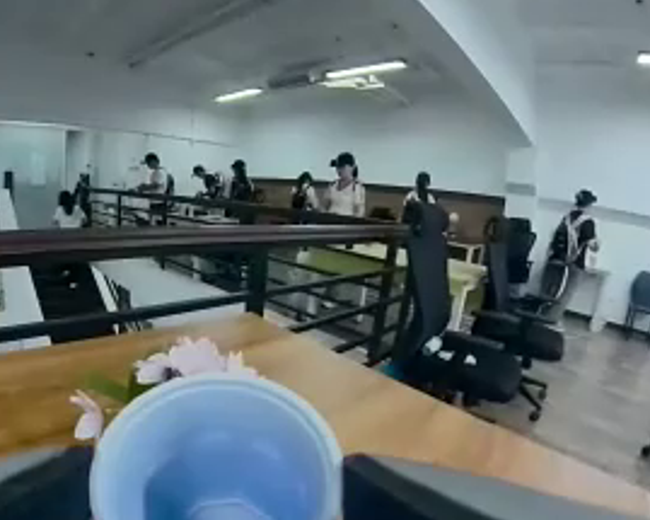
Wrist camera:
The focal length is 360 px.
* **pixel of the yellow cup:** not in view
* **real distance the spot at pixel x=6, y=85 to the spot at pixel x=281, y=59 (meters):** 4.4
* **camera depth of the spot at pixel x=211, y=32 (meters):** 4.6
